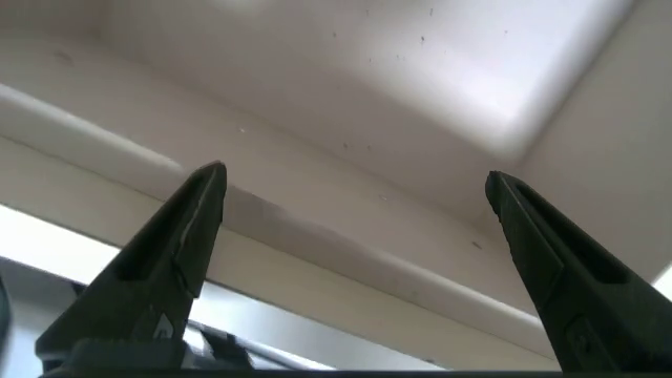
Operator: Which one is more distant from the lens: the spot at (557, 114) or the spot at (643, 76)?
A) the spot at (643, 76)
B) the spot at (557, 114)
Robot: B
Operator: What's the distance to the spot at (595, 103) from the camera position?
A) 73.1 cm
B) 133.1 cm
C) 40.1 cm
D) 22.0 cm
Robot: D
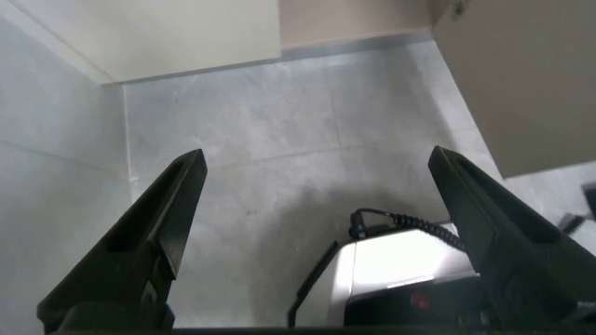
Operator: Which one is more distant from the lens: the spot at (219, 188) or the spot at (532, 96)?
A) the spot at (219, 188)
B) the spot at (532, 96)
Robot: A
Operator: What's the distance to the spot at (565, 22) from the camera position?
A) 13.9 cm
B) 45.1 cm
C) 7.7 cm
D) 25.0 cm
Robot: B
